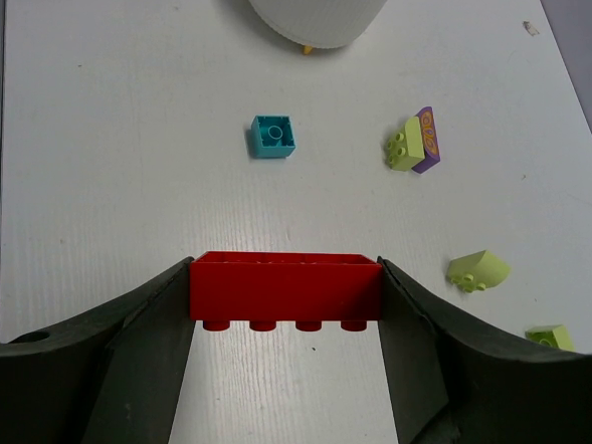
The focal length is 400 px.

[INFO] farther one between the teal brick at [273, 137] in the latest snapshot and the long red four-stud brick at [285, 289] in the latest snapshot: The teal brick.
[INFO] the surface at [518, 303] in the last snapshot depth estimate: 0.412 m.
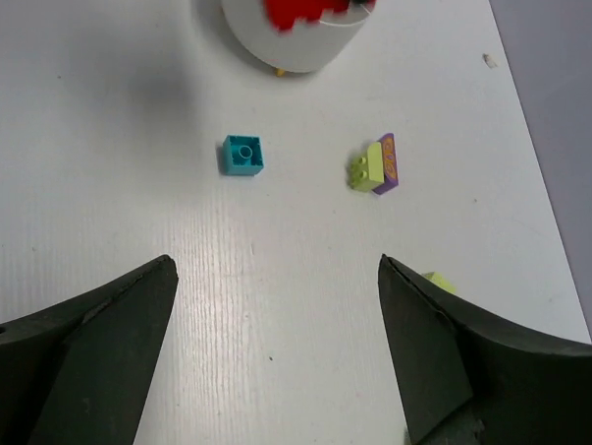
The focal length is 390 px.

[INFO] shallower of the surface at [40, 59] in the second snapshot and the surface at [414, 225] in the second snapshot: The surface at [40, 59] in the second snapshot.
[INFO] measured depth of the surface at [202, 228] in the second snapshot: 0.342 m.
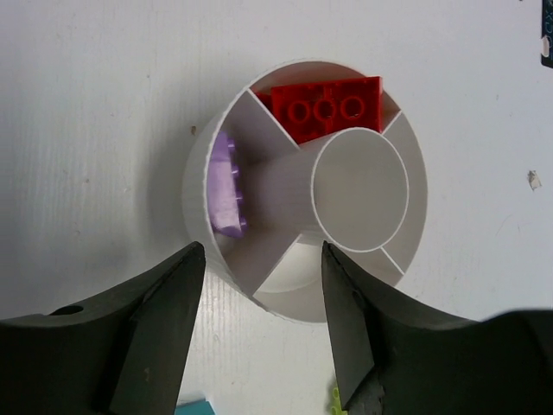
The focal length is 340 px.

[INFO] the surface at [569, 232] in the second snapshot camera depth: 0.564 m.
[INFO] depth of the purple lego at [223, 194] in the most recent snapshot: 0.191 m.
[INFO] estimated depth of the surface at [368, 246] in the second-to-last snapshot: 0.416 m.
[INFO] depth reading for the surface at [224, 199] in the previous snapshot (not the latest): 0.359 m.
